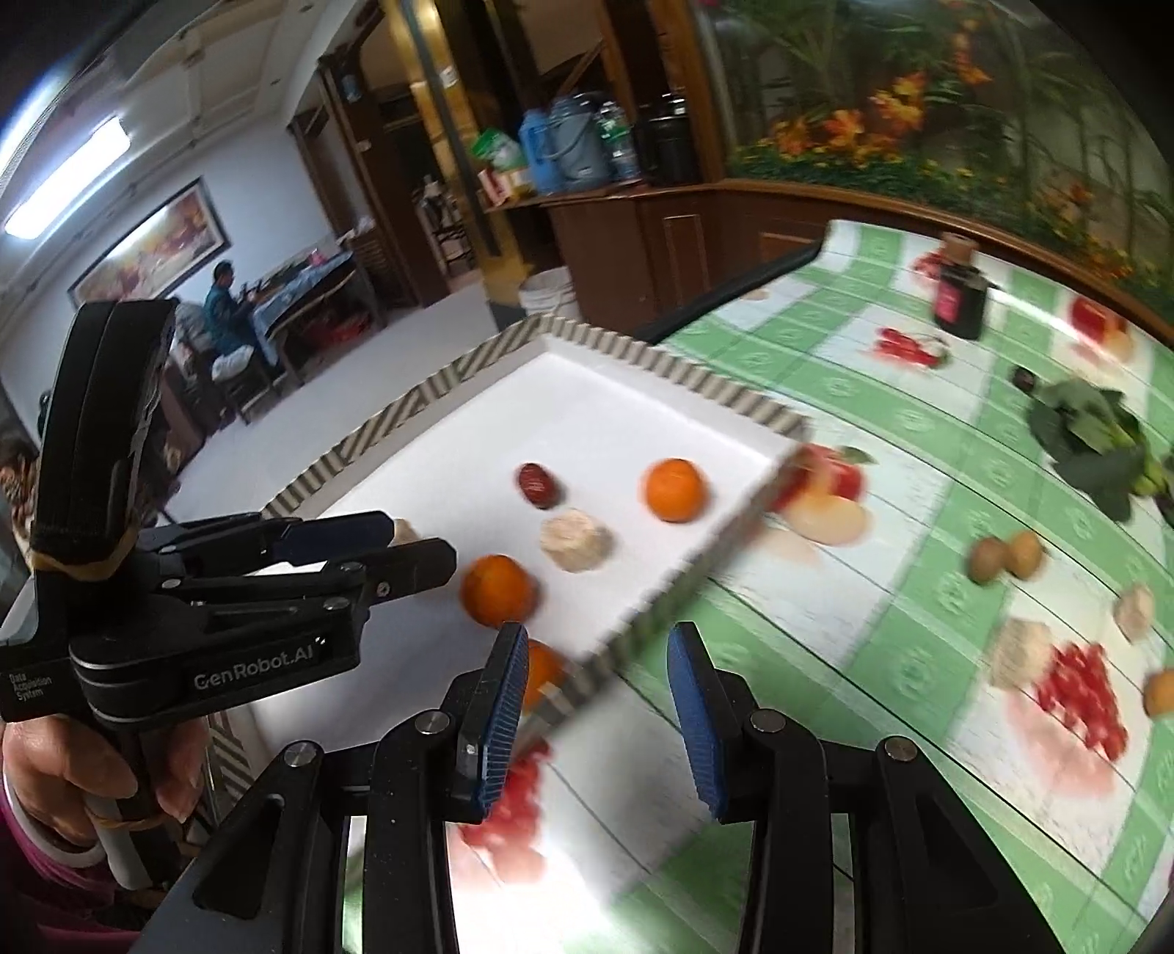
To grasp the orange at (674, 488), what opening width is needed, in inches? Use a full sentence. The width of the orange at (674, 488) is 1.2 inches.
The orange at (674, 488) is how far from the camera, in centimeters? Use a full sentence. In this image, the depth of the orange at (674, 488) is roughly 20.7 centimeters.
